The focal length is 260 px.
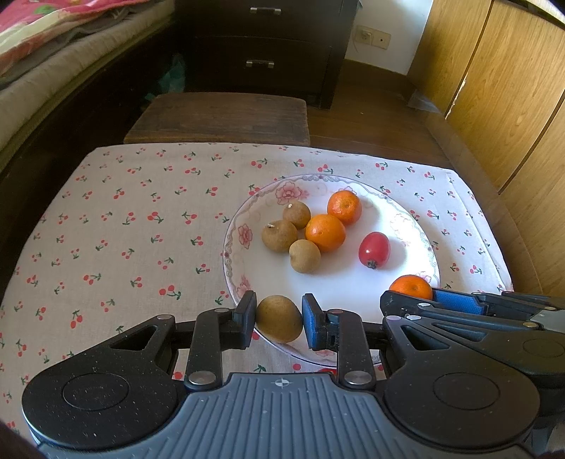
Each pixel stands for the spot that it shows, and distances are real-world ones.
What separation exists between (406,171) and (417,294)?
8.92 inches

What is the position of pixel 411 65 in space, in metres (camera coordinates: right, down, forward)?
(0.661, -0.882, 1.010)

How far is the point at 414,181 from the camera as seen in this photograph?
324mm

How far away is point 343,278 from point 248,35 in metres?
0.822

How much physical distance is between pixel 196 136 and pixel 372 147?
656 mm

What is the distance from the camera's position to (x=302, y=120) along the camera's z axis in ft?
1.263

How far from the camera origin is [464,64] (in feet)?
2.101

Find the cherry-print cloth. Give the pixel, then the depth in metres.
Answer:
(124, 226), 0.237 metres

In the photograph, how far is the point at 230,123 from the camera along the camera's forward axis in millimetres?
360

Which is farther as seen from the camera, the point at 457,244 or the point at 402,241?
the point at 457,244

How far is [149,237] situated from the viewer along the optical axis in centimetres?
23.4

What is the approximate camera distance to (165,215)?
0.253 metres

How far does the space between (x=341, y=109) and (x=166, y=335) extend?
3.430 ft

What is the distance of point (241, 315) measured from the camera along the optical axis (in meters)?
0.112

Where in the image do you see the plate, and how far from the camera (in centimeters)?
(236,226), 21.5 centimeters

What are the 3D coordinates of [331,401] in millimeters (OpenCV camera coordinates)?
(12, 38, 52)

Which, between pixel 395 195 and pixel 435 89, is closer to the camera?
pixel 395 195

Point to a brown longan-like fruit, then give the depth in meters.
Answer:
(279, 319), 0.135 meters

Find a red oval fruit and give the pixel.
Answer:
(373, 250)

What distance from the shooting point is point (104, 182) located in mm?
270

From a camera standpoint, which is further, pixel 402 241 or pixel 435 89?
pixel 435 89
